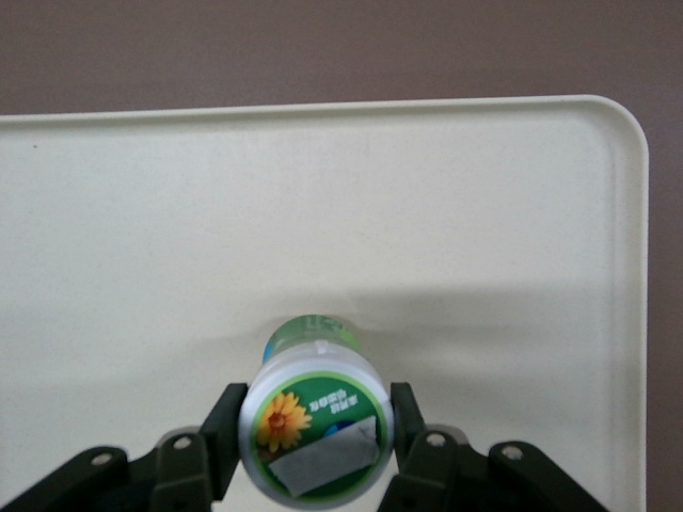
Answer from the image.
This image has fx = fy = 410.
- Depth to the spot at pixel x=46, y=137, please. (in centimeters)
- 22.7 cm
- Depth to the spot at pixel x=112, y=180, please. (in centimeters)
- 22.9 cm
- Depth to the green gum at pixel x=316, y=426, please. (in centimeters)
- 13.8 cm
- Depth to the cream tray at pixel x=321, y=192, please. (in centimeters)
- 23.0 cm
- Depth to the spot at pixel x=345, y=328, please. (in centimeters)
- 21.4 cm
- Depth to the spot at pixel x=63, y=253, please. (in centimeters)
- 23.1 cm
